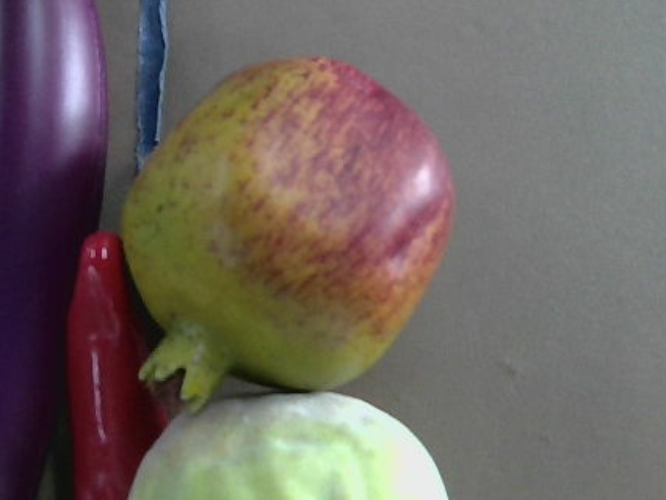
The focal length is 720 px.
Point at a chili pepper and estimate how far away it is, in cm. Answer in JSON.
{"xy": [116, 414], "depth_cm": 17.2}
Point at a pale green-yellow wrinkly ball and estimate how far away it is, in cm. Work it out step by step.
Position in the image: (276, 461)
Edges: (143, 461), (433, 461)
Apparent span = 433 - 143 = 290 px
Physical span ≈ 6.4 cm
Distance = focal length × physical span / apparent span = 720 × 6.4 / 290 = 15.9 cm
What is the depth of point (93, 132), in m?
0.19
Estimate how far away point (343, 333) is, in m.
0.15
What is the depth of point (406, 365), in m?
0.21
